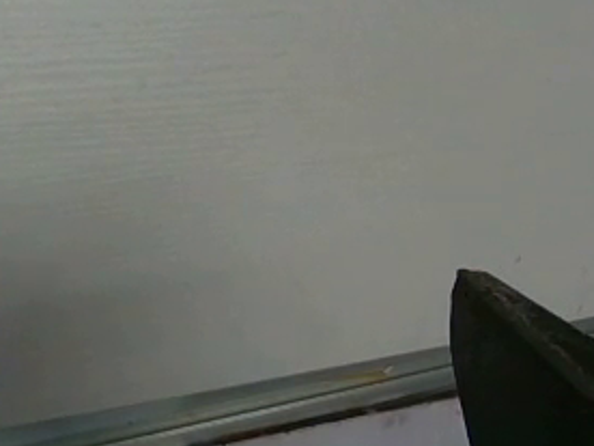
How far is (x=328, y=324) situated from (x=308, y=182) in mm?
65

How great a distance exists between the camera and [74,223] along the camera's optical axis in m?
0.32

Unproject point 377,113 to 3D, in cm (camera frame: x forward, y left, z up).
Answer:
(35.3, -3.3, 4.6)

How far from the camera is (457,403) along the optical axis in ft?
1.32

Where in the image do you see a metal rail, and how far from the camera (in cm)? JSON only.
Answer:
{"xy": [390, 391], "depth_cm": 39.3}

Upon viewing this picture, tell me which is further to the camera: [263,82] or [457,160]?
[457,160]

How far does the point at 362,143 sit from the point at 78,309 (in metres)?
0.13

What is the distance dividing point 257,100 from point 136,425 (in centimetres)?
14.4

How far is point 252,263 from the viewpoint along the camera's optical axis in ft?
1.15

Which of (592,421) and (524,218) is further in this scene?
(524,218)

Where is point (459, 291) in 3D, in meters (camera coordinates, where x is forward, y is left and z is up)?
(0.149, -0.028, -0.012)

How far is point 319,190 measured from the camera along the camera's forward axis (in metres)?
0.35

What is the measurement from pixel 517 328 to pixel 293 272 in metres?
0.25

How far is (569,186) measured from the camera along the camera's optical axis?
397 millimetres

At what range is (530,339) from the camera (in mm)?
110

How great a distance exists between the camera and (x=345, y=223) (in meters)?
0.36

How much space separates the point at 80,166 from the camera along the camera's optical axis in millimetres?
316

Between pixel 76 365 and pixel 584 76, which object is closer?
pixel 76 365
